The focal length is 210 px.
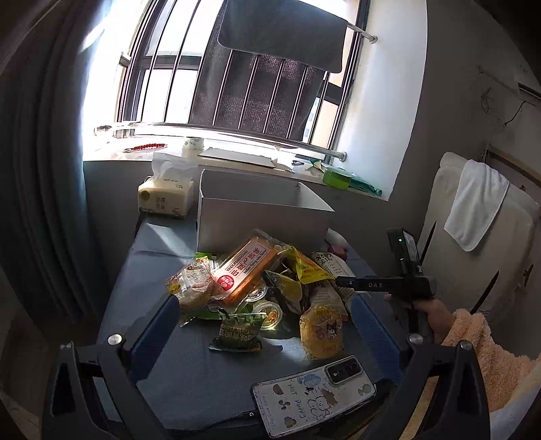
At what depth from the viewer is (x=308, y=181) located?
66.9 centimetres

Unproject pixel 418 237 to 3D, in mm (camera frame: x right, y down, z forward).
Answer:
(836, 16, 921)

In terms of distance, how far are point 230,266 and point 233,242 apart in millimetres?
95

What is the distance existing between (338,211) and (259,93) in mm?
676

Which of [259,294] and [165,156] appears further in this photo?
[165,156]

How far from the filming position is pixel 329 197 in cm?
71.0

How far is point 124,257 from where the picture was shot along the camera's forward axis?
0.62 m

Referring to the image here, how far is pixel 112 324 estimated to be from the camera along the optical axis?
0.21 m

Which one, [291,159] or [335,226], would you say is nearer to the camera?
[335,226]

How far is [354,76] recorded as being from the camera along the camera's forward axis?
2.986ft

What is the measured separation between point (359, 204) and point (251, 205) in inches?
21.74

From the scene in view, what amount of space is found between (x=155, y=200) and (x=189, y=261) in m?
0.21

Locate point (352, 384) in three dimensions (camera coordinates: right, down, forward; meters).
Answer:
(0.115, 0.200, 0.207)

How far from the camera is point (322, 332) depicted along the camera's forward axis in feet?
0.85

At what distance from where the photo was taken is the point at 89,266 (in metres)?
0.49

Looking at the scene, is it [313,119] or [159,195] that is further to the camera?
[313,119]

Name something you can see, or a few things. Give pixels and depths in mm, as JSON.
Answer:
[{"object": "phone", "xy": [313, 394], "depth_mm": 191}, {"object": "green pouch", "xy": [238, 330], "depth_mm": 233}, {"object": "yellow round snack", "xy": [321, 332], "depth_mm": 259}, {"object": "grey box", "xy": [264, 217], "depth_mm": 397}, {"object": "orange box", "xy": [247, 269], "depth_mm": 314}]

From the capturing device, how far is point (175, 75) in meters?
0.70
